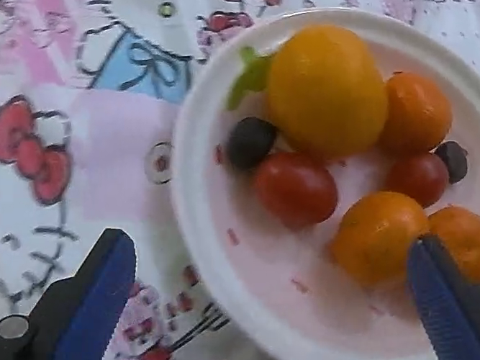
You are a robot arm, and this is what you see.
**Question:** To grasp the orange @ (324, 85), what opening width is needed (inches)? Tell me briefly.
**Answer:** Side to side, the width of the orange @ (324, 85) is about 2 in.

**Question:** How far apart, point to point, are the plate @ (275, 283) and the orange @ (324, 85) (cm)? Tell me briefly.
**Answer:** From the plate @ (275, 283) to the orange @ (324, 85) it is 9 cm.

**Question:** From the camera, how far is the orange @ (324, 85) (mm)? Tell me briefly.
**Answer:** Seen from the camera, the orange @ (324, 85) lies at a depth of 185 mm.

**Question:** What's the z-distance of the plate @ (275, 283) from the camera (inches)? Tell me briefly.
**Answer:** The estimated depth of the plate @ (275, 283) from the camera is 7 in.

